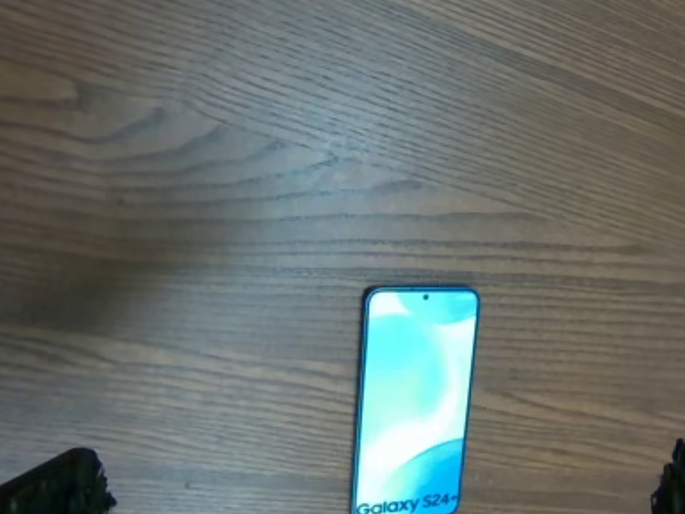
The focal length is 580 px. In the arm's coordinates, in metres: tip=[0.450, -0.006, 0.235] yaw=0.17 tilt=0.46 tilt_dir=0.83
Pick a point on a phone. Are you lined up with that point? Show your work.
Phone: pixel (420, 318)
Going straight down, the gripper lands at: (229, 262)
Gap right in the image ≈ 0.110 m
Gap up in the image ≈ -0.038 m
Image right, in the arm's axes = (cos(yaw), sin(yaw)) = (cos(0.17), sin(0.17)) = (0.986, 0.169)
Image up, in the arm's axes = (-sin(yaw), cos(yaw)) = (-0.169, 0.986)
Move = gap right * image right + gap up * image up = 0.110 * (0.986, 0.169) + (-0.038) * (-0.169, 0.986) = (0.115, -0.019) m
Goal = tip + move = (0.450, -0.006) + (0.115, -0.019) = (0.565, -0.025) m
Length of the move = sqrt(0.115^2 + (-0.019)^2) = 0.117 m
Lined up (within 0.02 m)? 0.117 >= 0.02, so no
